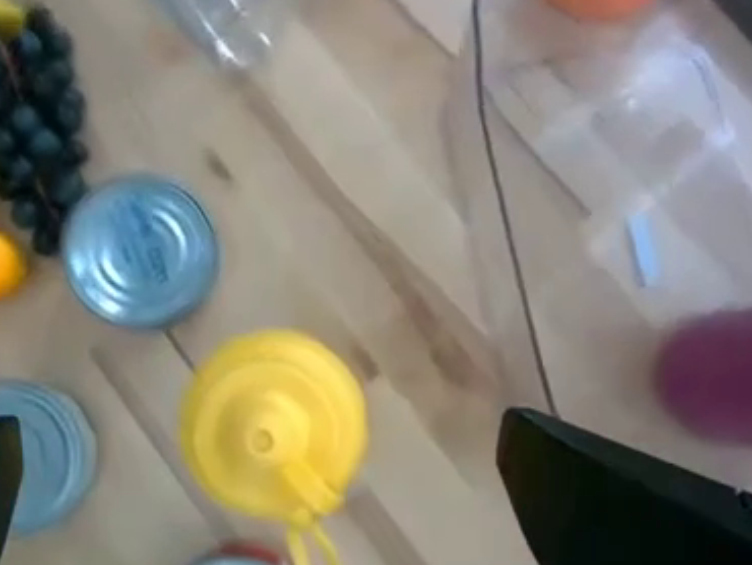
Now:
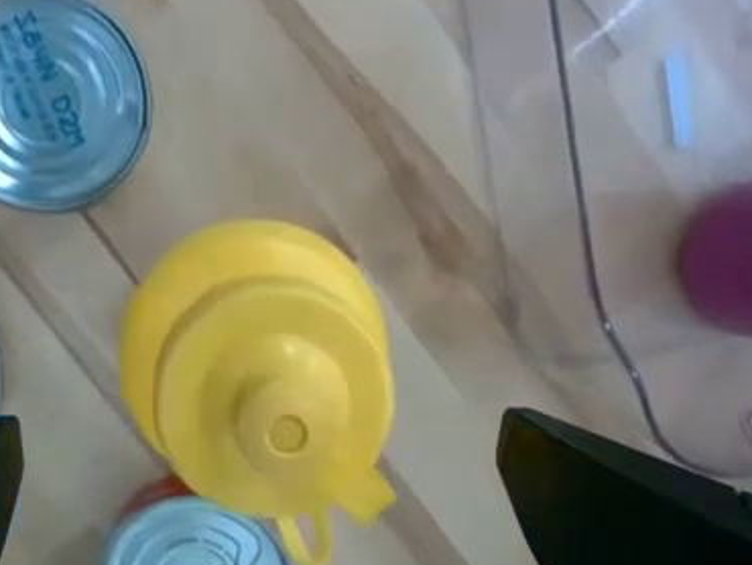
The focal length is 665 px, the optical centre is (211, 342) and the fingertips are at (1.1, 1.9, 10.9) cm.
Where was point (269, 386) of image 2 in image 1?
[257, 418]
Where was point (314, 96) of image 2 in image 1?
[345, 248]
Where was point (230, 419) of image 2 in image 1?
[232, 437]
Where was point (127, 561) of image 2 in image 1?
out of view
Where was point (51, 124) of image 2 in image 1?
[146, 267]
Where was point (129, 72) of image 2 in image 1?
[203, 231]
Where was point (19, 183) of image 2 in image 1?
[120, 308]
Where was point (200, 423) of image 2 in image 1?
[214, 441]
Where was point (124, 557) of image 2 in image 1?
out of view
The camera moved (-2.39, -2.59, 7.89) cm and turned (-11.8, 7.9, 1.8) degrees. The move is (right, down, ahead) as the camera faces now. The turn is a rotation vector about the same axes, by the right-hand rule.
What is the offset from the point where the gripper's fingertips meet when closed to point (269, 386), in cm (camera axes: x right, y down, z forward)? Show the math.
Match in image 1: (257, 418)
Lens distortion: small
Without the rotation = (257, 418) rotated by (11.8, -7.9, -1.8) degrees = (165, 280)
Shift in y = 280 - 386 = -106 px
Pixels from centre = 280 - 342 = -62 px
Depth = (focal length · move down - pixels from centre · move ahead) / shift = (665 · (-2.59) - (-62) · 7.89) / (-106) = (-1722.35 - (-489.18)) / (-106) = -1233.17 / (-106) = 11.6 cm
Right of the camera = (x - centre x) · depth / focal length = (269 - 211) · 11.6 / 665 = 1.0 cm
Down from the camera = (y - centre y) · depth / focal length = (386 - 342) · 11.6 / 665 = 0.8 cm
Offset = (right, down, depth) - fingertips = (1.0, 0.8, 11.6) - (1.1, 1.9, 10.9) = (-0.1, -1.1, 0.7) cm
Between the fingers? maybe
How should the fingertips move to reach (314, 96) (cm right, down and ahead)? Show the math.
Match in image 1: (345, 248)
Lens distortion: small
Without the rotation = (345, 248) rotated by (11.8, -7.9, -1.8) degrees = (250, 102)
Shift in x = 250 - 314 = -64 px
Pixels from centre = 250 - 211 = 39 px
Depth = (focal length · move right - pixels from centre · move ahead) / shift = (665 · (-2.39) - 39 · 7.89) / (-64) = (-1589.35 - 307.71) / (-64) = -1897.06 / (-64) = 29.6 cm
Right of the camera = (x - centre x) · depth / focal length = (314 - 211) · 29.6 / 665 = 4.6 cm
Down from the camera = (y - centre y) · depth / focal length = (96 - 342) · 29.6 / 665 = -10.9 cm
Offset = (right, down, depth) - fingertips = (4.6, -10.9, 29.6) - (1.1, 1.9, 10.9) = (3.5, -12.8, 18.7) cm
Between the fingers? no
